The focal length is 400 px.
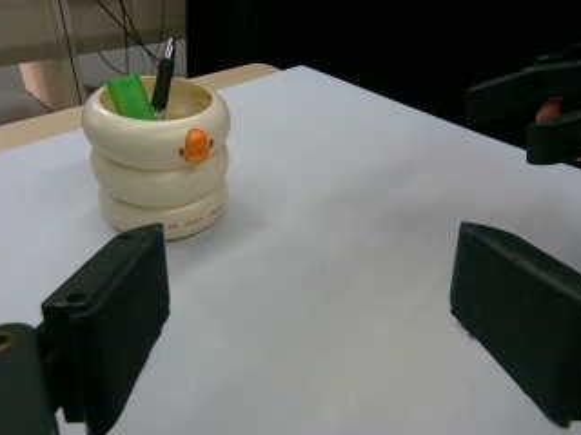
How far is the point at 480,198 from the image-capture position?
0.41m

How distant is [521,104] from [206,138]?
0.21 meters

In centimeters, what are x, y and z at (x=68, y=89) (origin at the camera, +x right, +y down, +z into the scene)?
(-95.4, -54.9, 165.3)

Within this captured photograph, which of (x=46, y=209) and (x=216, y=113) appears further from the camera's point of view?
(x=46, y=209)

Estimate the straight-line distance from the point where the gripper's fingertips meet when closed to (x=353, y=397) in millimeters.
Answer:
149

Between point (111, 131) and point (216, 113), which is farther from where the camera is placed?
point (216, 113)

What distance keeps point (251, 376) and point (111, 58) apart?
7.299 ft

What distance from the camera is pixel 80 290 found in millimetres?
68

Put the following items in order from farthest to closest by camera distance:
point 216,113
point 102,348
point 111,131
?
point 216,113, point 111,131, point 102,348

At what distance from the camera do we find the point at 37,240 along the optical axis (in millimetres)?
286

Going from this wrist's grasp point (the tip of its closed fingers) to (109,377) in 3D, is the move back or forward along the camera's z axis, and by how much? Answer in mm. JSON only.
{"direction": "back", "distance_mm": 44}

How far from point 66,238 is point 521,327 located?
305 millimetres

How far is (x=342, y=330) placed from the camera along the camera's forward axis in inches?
10.25

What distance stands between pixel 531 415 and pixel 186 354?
20.5 centimetres

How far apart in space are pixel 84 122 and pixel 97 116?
0.01 m

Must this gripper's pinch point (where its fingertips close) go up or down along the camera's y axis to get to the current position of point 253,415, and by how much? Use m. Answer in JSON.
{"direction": "down", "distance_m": 0.098}

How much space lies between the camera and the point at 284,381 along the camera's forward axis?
0.745 ft

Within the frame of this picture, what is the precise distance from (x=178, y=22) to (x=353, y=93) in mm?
1588

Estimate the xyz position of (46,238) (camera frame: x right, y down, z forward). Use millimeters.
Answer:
(-184, 16, 290)

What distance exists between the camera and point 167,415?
0.20m

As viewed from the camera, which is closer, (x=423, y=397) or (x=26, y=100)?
(x=423, y=397)

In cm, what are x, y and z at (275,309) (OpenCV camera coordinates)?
(-1.1, 6.2, 26.7)

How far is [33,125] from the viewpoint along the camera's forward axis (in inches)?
17.95

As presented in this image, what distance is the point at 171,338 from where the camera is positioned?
238 mm

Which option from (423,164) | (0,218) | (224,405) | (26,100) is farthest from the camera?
(26,100)

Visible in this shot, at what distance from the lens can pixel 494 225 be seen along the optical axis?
376 mm

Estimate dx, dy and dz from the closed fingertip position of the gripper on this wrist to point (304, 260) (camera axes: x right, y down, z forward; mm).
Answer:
(4, 26, 194)
